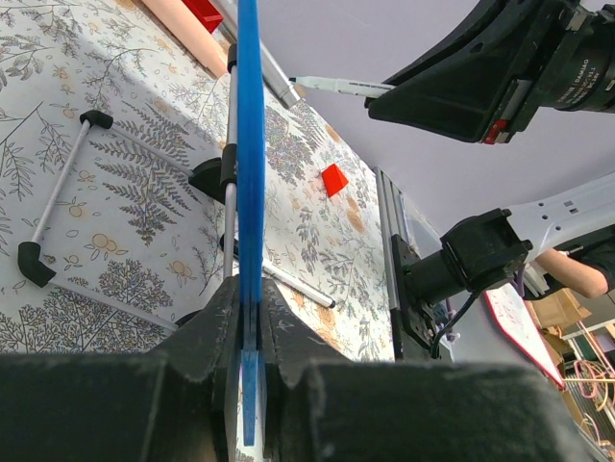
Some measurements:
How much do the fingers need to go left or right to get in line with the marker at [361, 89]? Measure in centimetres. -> Looks like 8.0 centimetres to the right.
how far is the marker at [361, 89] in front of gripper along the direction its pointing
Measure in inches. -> Around 7.6 inches to go.
